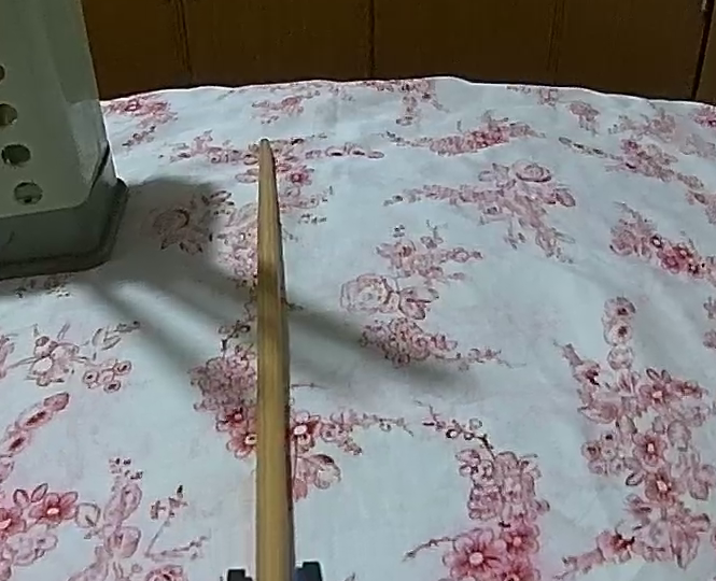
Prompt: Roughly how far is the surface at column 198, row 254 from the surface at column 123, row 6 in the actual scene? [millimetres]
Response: I'd say 1219 mm.

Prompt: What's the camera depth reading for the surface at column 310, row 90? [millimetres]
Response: Close to 328 mm.

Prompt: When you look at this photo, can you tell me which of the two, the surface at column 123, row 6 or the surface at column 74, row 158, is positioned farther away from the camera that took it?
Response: the surface at column 123, row 6

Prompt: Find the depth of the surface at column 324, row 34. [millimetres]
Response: Depth: 1319 mm.

